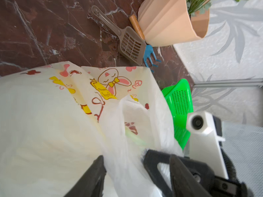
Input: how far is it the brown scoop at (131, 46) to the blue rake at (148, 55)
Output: 8.4 centimetres
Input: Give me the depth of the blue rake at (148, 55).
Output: 43.8 centimetres
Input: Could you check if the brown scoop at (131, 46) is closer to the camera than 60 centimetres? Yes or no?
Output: Yes
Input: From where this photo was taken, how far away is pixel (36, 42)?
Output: 23.2 centimetres
